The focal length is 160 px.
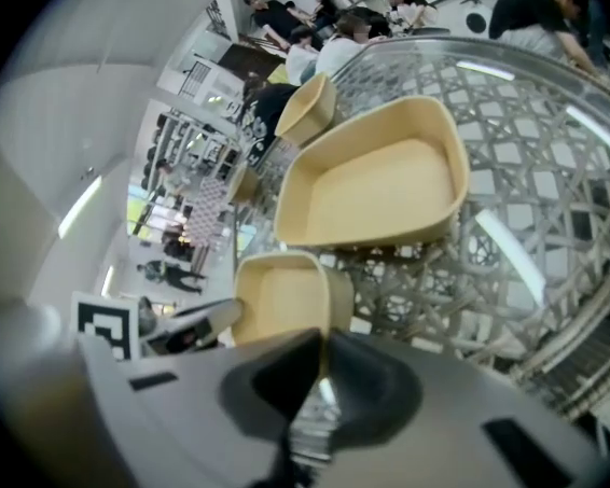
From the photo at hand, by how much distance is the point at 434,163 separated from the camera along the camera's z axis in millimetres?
109

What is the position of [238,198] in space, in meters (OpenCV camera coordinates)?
(-0.165, -0.111, 0.384)

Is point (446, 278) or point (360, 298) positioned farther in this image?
point (360, 298)

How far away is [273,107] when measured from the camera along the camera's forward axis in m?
0.62

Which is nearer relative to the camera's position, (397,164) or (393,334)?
(393,334)

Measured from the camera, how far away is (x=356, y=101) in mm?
219

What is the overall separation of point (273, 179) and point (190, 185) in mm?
2834

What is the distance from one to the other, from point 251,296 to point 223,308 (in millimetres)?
47

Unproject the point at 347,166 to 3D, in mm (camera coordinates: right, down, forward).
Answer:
(51, -97, 185)

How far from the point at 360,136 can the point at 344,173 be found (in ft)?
0.16

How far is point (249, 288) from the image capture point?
0.706ft

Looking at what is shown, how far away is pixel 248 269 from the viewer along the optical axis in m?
0.21

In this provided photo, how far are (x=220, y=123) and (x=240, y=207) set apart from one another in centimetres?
346.9

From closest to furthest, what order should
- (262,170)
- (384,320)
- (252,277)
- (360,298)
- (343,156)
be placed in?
(384,320) → (360,298) → (343,156) → (252,277) → (262,170)

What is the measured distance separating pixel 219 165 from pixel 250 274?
355.0 centimetres

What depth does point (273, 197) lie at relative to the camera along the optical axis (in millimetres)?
338

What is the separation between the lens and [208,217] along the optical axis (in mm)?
2266

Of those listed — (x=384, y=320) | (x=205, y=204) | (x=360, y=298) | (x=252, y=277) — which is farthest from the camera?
(x=205, y=204)

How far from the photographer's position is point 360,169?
170 millimetres

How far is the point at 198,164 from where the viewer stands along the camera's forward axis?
2929 millimetres

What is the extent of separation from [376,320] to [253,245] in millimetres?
290

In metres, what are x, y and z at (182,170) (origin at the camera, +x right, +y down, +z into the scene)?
(-2.021, -1.191, 2.241)

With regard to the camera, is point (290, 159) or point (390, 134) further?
point (290, 159)
